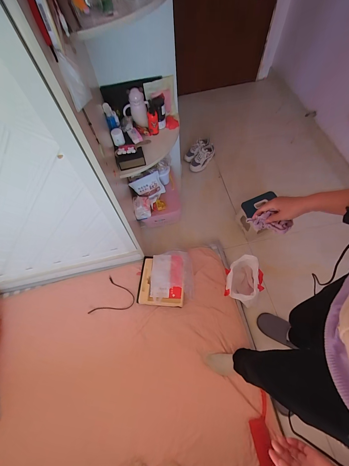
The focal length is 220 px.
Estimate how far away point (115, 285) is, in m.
1.253
